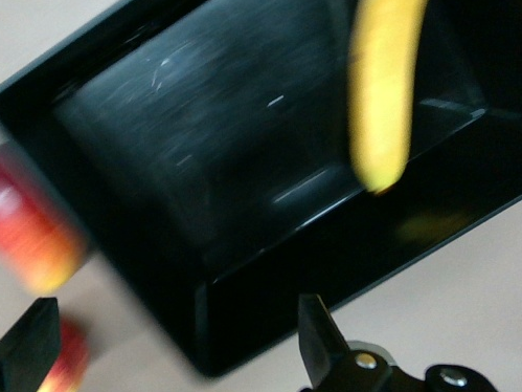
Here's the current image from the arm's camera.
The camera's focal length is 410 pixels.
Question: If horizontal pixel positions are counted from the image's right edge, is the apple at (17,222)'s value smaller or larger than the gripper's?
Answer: Larger

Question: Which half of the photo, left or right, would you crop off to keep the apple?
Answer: Right

